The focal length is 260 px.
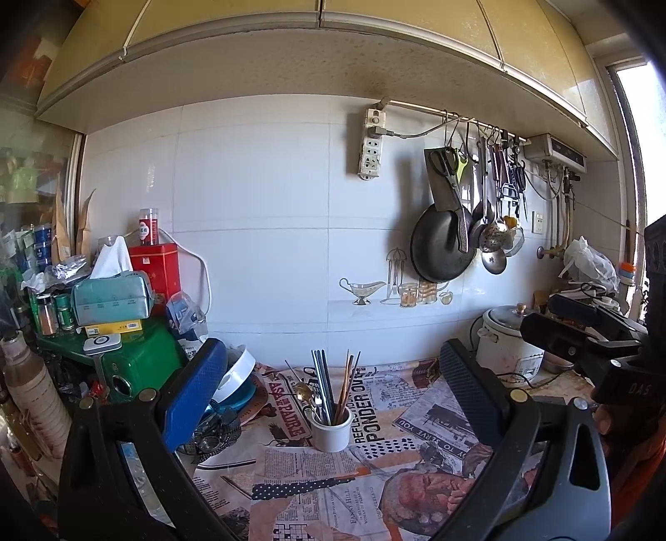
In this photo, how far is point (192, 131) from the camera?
1.845ft

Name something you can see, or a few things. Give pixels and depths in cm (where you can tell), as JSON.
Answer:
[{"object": "gold spoon", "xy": [303, 391], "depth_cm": 49.2}, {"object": "small white cup", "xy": [332, 433], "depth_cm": 43.5}, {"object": "newspaper-print counter cover", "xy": [375, 491]}, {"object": "black pan", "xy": [441, 246], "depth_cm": 63.6}, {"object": "green box", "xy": [137, 366], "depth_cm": 36.3}]

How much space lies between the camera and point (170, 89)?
429 mm

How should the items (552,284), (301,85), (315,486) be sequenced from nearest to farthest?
1. (315,486)
2. (301,85)
3. (552,284)

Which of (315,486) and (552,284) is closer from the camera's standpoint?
(315,486)

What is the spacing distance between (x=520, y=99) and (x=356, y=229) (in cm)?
59.7

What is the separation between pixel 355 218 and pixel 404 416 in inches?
21.31

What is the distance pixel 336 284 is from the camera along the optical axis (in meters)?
0.696

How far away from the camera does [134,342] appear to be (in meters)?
0.403

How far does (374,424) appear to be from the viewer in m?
0.545

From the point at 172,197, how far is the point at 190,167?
97mm

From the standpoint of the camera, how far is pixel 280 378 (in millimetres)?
695

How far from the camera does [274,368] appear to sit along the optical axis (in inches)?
27.56

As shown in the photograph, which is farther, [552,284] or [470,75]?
[552,284]

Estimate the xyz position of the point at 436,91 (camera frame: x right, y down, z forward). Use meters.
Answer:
(0.267, -0.460, 0.509)

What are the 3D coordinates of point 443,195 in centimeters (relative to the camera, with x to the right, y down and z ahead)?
(28.7, -19.1, 60.9)

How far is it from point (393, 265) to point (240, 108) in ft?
2.028

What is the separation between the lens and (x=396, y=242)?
69.6 cm
